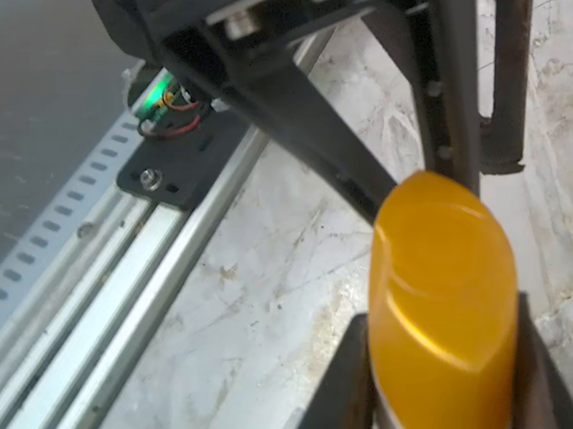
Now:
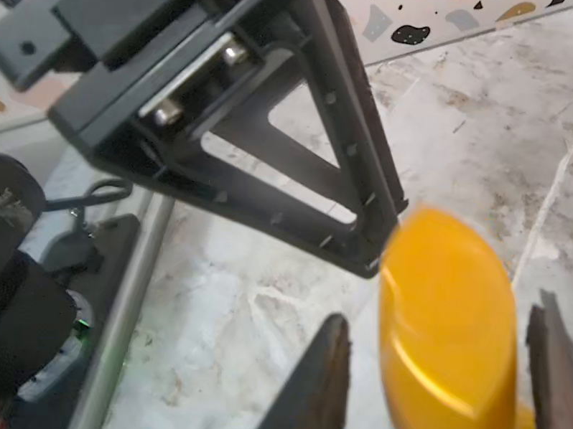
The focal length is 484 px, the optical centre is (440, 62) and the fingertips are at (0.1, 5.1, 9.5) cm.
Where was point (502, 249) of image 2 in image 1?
out of view
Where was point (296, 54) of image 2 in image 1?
[401, 15]
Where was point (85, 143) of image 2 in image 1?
[149, 32]
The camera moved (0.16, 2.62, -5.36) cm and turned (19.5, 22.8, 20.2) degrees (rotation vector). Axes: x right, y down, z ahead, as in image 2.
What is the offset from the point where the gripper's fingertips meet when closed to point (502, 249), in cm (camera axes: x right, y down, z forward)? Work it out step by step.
Match in image 1: out of view, so can't triangulate
Estimated depth ≈ 32.1 cm
Right of the camera ≈ 4.2 cm
Down from the camera ≈ 11.6 cm
Offset = (right, down, depth) − fingertips = (4.2, 11.6, 32.1) − (0.1, 5.1, 9.5) = (4.1, 6.5, 22.6) cm
Between the fingers? no
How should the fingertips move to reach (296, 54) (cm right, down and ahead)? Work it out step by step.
Match in image 1: (401, 15)
Lens distortion: small
With the camera's turn undone = (401, 15) rotated by (-19.5, -22.8, -20.2) degrees = (202, 244)
Disparity in y = 244 − 54 = 190 px
Pixels from centre = 244 − 62 = 182 px
Depth = (focal length × move down − pixels from centre × move ahead) / disparity = (484 × 2.62 − 182 × (-5.36)) / 190 = (1268.08 − (-975.52)) / 190 = 2243.6 / 190 = 11.8 cm
Right of the camera = (x − centre x) × depth / focal length = (296 − 440) × 11.8 / 484 = -3.5 cm
Down from the camera = (y − centre y) × depth / focal length = (54 − 62) × 11.8 / 484 = -0.2 cm
Offset = (right, down, depth) − fingertips = (-3.5, -0.2, 11.8) − (0.1, 5.1, 9.5) = (-3.6, -5.3, 2.3) cm
Between the fingers? no
